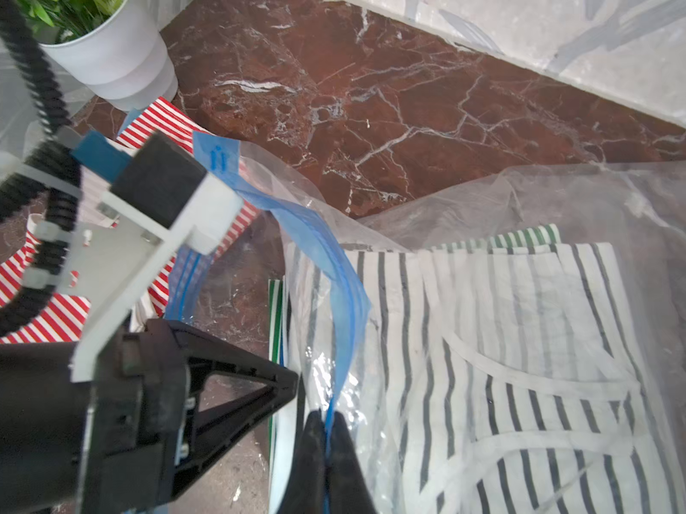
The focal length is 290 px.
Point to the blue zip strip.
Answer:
[344, 285]

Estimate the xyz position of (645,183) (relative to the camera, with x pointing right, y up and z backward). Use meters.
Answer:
(0.297, 0.067, -0.306)

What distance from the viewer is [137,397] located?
9.3cm

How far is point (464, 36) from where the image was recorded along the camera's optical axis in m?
0.400

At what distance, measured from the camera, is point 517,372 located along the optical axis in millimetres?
243

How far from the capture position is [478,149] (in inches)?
13.30

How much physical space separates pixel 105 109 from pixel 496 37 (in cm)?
56.4

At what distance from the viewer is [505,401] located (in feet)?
0.776

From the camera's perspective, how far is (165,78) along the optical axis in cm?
37.8

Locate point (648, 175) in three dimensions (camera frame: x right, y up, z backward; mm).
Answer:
(303, 76, -310)

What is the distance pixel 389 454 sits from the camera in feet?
0.714

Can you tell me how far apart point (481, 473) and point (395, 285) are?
14.7 centimetres

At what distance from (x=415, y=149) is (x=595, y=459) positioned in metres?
0.298

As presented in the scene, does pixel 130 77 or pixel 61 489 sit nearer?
pixel 61 489

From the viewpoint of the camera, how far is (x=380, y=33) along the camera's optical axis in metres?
0.410

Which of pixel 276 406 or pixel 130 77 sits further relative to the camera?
pixel 130 77

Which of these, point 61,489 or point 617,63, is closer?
point 61,489

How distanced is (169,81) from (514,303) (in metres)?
0.487
